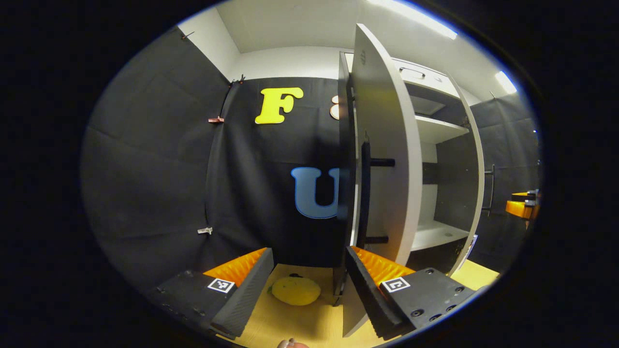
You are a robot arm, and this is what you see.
camera to the spot at column 177, row 204 distance pls
Give it in centimetres. A rough figure will do. Write numbers in words.
Fifty-one centimetres
Along the viewing direction, how far away is the spot at column 398, row 81? Give it in centimetres. A rough figure will do. Write numbers in words.
Thirteen centimetres
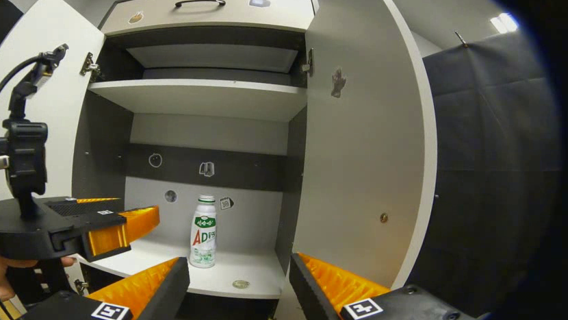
camera to the spot at column 221, row 230 distance pls
Give it in centimetres. A rough figure will do. Write numbers in words.
Fifty-seven centimetres
Along the viewing direction, how far away is the spot at column 128, row 108? Give it in centimetres. A rough figure will do. Write numbers in words.
Forty-nine centimetres
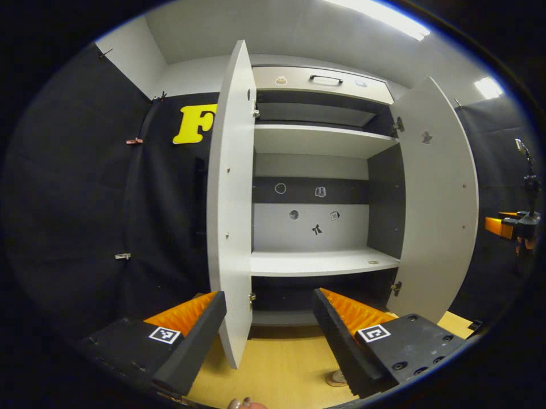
camera to the spot at column 393, row 128 distance pls
Give it in centimetres. A rough figure will do. Write numbers in words.
Forty-nine centimetres
Along the viewing direction, how far away is the spot at column 269, row 343? Give it in centimetres. A rough figure will do. Write numbers in words.
Forty-six centimetres
